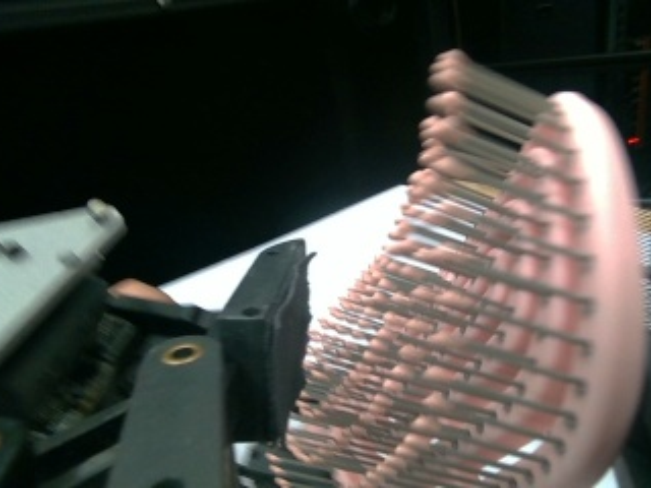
distance camera the spot at <37, 192>
Use centimeters.

Its depth is about 104.3 cm.

Which is nearest the camera out of the spot at <202, 208> and the spot at <35, 259>?

The spot at <35, 259> is closer.

How far off is the spot at <37, 192> from the spot at <35, 259> (centimeters)?

About 106.7 cm.

Can you tell me whether the spot at <330, 257> or the spot at <139, 151> is closer to the camera?

The closer one is the spot at <330, 257>.

Can you tell me whether the spot at <35, 277> or the spot at <143, 218> is closer to the camera?

It's the spot at <35, 277>.

